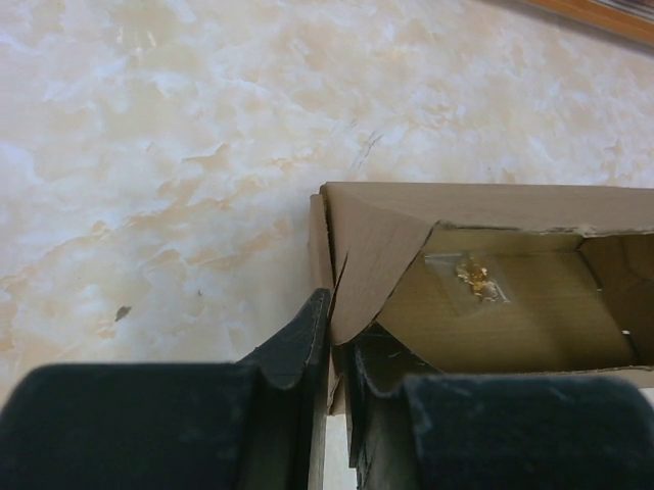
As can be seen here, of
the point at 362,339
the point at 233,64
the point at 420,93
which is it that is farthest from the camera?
the point at 420,93

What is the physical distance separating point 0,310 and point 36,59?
13.6cm

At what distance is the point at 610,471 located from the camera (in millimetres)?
29

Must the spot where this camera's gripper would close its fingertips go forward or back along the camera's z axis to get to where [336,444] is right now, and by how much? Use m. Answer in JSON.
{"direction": "forward", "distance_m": 0.057}

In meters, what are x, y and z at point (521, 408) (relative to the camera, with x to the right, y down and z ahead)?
(0.015, 0.013, 0.032)

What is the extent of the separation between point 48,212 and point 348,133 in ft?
0.580

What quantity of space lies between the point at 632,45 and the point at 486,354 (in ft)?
1.286

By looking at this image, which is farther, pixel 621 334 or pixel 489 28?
pixel 489 28

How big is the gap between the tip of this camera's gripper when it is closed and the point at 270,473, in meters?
0.098

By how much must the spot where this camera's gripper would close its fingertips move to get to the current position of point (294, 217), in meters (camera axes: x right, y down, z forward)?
(-0.023, -0.035, 0.086)

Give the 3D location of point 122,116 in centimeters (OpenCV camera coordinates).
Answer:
(-11.7, -7.2, 22.0)

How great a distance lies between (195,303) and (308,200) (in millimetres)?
88

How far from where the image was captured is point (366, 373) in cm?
7.2

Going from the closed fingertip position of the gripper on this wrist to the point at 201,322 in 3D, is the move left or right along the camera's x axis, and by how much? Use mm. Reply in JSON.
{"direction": "left", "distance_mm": 67}

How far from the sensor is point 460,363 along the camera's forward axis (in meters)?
0.245

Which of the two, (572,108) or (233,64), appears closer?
(233,64)

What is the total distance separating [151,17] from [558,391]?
29.1 centimetres

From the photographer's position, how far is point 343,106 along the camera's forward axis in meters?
0.271

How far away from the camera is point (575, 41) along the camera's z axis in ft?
1.265

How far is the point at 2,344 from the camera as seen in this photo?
173mm

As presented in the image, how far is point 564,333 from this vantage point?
0.261m

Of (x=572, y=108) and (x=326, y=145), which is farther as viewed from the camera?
(x=572, y=108)

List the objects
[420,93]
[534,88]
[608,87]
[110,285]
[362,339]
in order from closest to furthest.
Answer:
[362,339]
[110,285]
[420,93]
[534,88]
[608,87]

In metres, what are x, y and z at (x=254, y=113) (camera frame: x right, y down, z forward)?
(-0.048, -0.082, 0.247)

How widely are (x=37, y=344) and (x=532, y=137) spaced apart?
357 mm

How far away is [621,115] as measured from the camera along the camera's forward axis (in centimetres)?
37.4

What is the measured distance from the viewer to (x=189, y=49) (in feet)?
0.806
